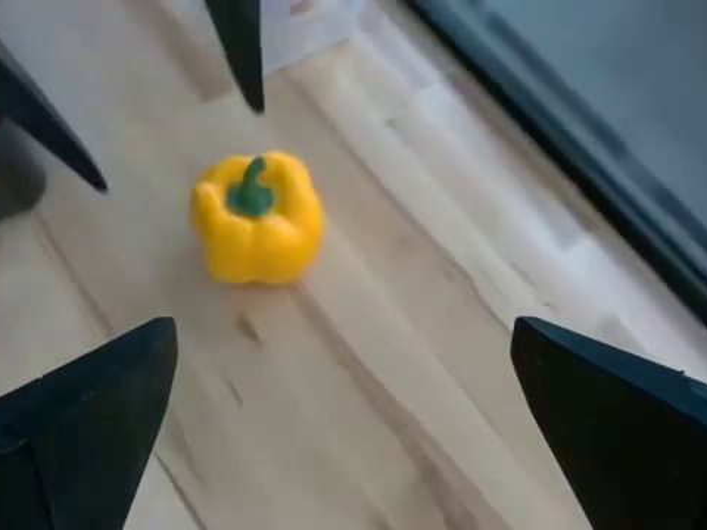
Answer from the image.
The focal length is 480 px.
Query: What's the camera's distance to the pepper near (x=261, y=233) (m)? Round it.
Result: About 0.25m
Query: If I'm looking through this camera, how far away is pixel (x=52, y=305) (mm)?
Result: About 281mm
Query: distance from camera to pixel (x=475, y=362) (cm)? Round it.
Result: About 33cm
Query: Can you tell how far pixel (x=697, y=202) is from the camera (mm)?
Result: About 416mm
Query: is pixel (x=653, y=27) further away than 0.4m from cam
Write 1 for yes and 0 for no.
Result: 1
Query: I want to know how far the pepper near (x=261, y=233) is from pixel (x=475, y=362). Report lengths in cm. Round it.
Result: About 17cm
